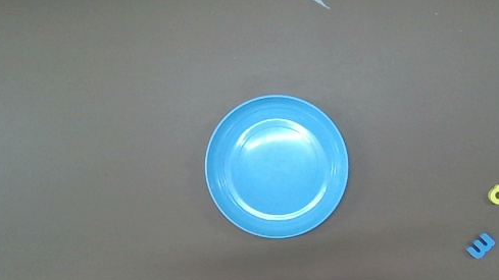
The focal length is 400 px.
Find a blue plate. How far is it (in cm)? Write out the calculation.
Location: (278, 166)
Edge pixels: (225, 115), (327, 217)
Size in pixels = sqrt((327 - 225)^2 + (217 - 115)^2) = 144 px
Physical size ≈ 19.8 cm
Distance = focal length * physical size / size in pixels = 400 * 19.8 / 144 = 55.0 cm
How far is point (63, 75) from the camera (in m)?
0.561
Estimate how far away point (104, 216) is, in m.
0.579
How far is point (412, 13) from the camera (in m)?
0.543
